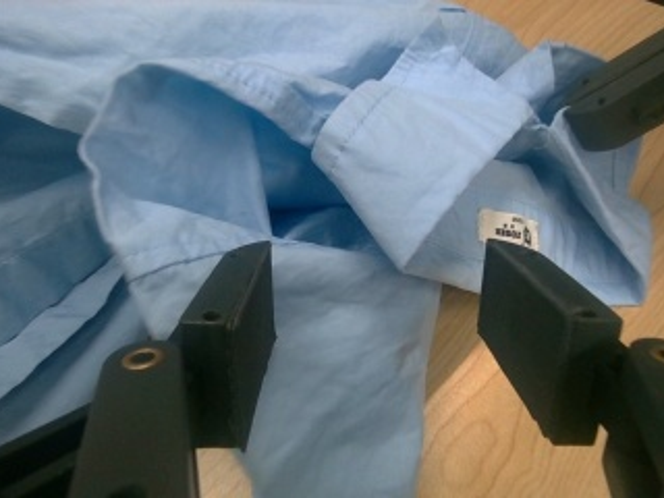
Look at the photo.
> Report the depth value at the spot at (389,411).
The estimated depth of the spot at (389,411) from the camera is 110 mm.
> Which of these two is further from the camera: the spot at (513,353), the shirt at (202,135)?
Checking the spot at (513,353) against the shirt at (202,135), the farther from the camera turns out to be the shirt at (202,135).
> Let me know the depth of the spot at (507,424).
The range from the camera to the spot at (507,424) is 153 mm.
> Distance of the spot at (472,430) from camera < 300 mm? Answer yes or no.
Yes.
